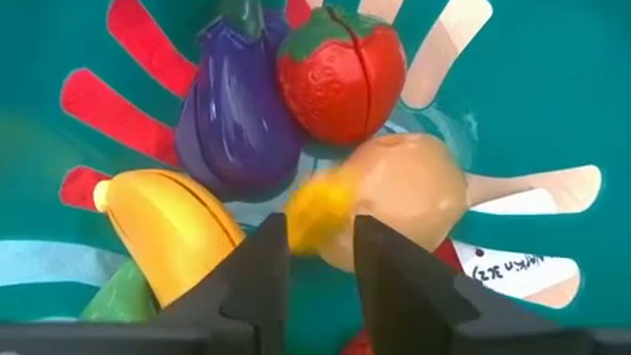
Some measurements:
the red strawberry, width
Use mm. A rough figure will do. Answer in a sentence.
From the image, the width of the red strawberry is estimated at 44 mm.

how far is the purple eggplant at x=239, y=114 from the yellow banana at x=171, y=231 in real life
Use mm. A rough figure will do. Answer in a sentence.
The distance of the yellow banana from the purple eggplant is about 45 mm.

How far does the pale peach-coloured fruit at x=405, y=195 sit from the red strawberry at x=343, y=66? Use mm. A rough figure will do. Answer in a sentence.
The red strawberry and the pale peach-coloured fruit are 45 mm apart.

